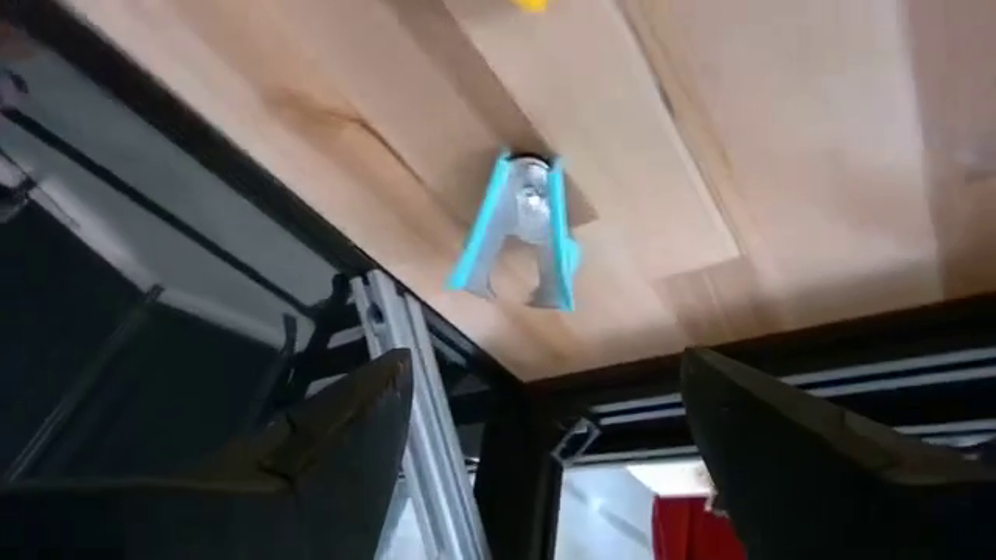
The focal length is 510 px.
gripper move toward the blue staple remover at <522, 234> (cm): 0.6 left, then 1.2 up, then 6.5 forward
